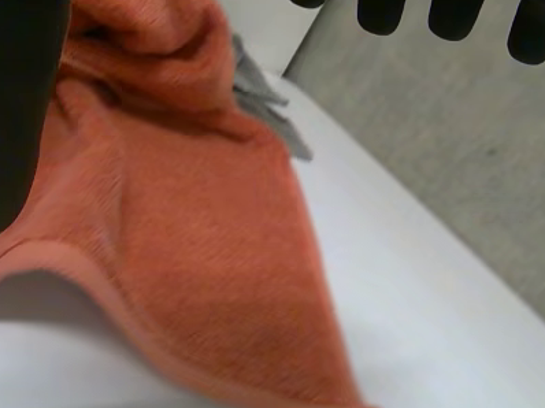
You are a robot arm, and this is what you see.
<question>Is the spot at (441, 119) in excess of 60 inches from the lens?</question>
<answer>no</answer>
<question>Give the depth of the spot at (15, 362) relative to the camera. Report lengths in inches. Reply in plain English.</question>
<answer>Somewhere near 8.4 inches.</answer>
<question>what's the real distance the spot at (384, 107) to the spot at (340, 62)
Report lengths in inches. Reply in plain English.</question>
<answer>Just about 4.5 inches.</answer>
